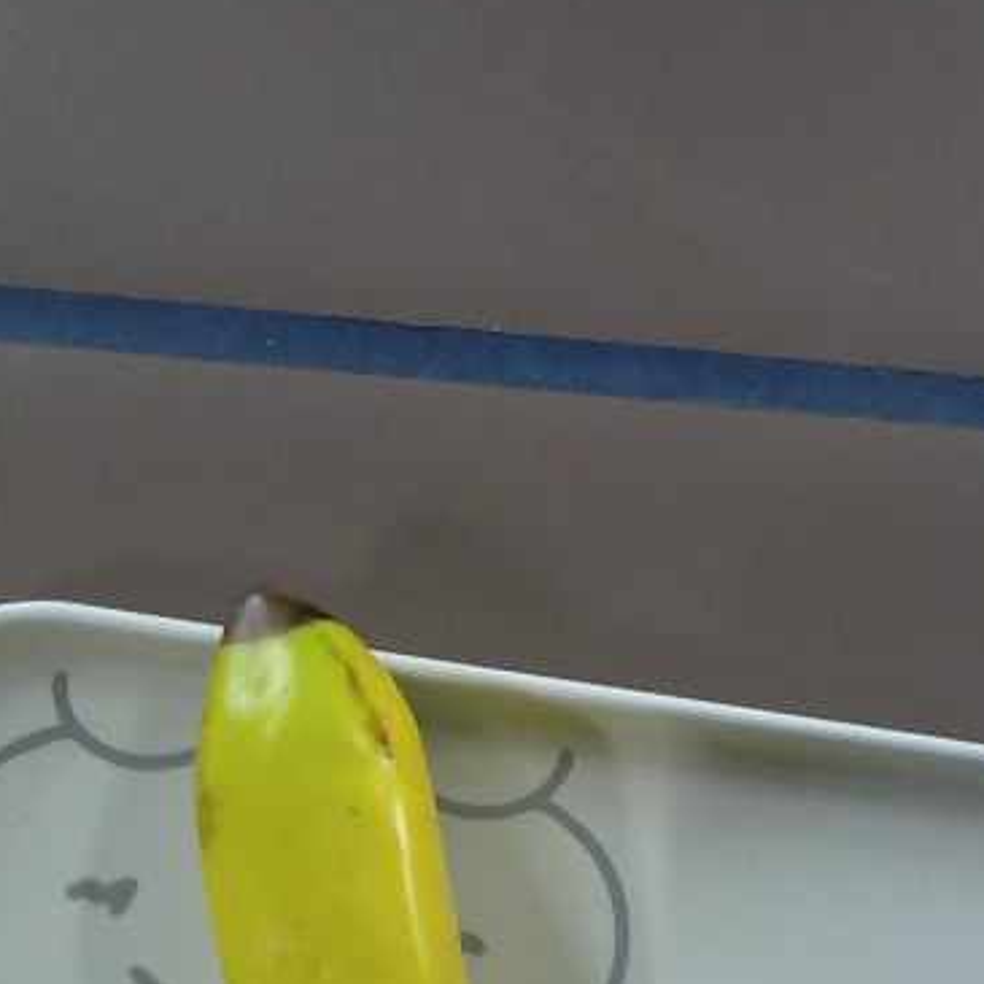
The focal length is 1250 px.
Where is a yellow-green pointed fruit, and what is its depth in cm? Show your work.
Pixel: (338, 934)
Opposite edges: (209, 890), (440, 847)
Span in pixels = sqrt((440 - 209)^2 + (890 - 847)^2) = 235 px
Physical span: about 3.2 cm
Depth = focal length * physical span / span in pixels = 1250 * 3.2 / 235 = 17.0 cm
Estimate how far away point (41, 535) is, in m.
0.212
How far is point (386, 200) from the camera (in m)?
0.224
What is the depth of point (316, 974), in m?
0.168
